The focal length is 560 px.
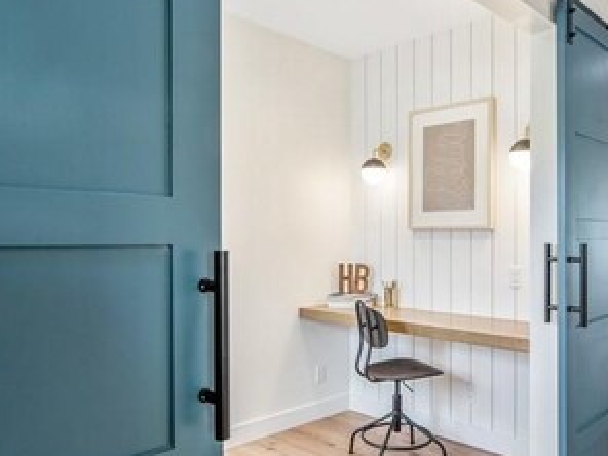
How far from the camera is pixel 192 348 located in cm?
107

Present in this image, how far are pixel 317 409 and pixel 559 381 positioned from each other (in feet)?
7.33

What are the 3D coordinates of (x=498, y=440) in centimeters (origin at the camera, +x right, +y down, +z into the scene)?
(119, 129, 320)

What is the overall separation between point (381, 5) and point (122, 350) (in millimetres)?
2847

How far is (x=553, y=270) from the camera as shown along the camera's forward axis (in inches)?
84.1

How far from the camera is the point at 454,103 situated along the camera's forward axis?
3546 mm

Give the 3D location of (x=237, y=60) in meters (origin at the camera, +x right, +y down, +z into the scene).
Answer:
(-0.38, -1.03, 3.60)

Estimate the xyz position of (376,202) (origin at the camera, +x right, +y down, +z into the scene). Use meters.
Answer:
(0.56, -0.18, 4.05)

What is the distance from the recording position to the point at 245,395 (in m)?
3.55

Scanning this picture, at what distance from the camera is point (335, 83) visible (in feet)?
13.8

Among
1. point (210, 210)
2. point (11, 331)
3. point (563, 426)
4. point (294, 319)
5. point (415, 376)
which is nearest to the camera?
point (11, 331)

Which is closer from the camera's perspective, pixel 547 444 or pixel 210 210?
pixel 210 210

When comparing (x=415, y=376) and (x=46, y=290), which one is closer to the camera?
(x=46, y=290)

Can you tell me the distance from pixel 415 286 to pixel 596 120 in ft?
5.98

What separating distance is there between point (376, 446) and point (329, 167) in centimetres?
197

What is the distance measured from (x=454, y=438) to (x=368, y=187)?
1.85 m

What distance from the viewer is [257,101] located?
3.72 meters

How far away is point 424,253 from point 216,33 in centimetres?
284

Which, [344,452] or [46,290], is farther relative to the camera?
[344,452]

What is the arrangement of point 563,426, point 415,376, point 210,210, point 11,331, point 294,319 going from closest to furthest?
point 11,331
point 210,210
point 563,426
point 415,376
point 294,319

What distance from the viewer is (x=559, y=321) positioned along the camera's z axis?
204cm

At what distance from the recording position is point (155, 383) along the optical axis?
1.03 meters

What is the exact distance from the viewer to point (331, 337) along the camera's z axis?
4063mm
